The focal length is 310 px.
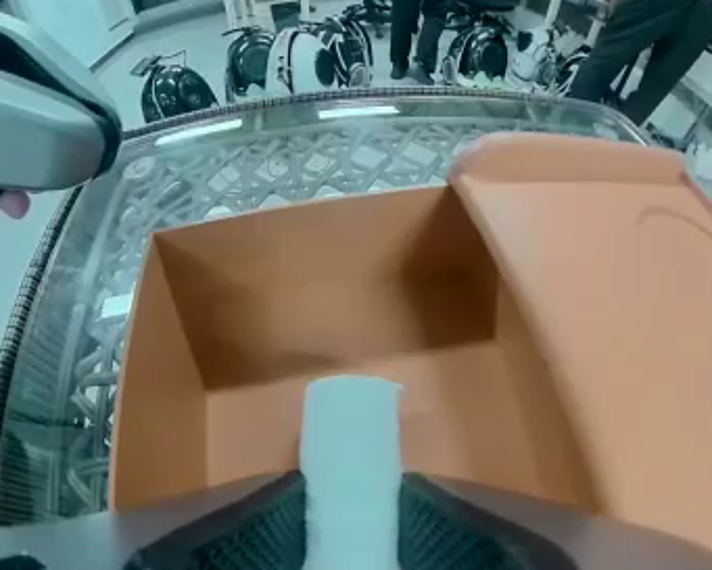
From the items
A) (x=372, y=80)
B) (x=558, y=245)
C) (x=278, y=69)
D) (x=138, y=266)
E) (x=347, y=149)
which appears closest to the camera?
(x=558, y=245)

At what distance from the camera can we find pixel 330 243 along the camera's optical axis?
0.125 m

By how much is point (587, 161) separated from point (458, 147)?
0.555ft

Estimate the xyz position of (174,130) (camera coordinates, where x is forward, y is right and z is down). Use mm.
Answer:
(265, -174, -153)

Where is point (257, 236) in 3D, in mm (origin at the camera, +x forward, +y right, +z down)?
(116, -37, -19)

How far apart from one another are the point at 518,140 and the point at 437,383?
0.339 ft

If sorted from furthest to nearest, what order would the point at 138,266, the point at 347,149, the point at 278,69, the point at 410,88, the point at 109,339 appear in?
the point at 278,69, the point at 410,88, the point at 347,149, the point at 138,266, the point at 109,339

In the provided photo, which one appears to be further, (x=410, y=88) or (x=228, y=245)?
(x=410, y=88)

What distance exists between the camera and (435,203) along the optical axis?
11.9 cm

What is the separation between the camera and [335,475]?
87 millimetres

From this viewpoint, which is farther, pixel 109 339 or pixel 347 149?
pixel 347 149

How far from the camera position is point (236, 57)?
1.340 meters

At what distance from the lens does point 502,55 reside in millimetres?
1512

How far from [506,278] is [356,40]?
1.960 meters

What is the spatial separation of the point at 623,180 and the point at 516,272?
0.274 feet

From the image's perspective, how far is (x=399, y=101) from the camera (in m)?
0.286

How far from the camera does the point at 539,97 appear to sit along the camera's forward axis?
0.308 metres

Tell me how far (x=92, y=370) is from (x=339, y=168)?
21.6 centimetres

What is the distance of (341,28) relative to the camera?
1438 mm

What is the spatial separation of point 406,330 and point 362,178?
132 millimetres

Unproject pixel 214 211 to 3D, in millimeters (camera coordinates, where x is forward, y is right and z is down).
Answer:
(213, -102, -54)

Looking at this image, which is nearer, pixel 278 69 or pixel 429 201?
pixel 429 201

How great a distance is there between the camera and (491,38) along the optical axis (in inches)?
57.75
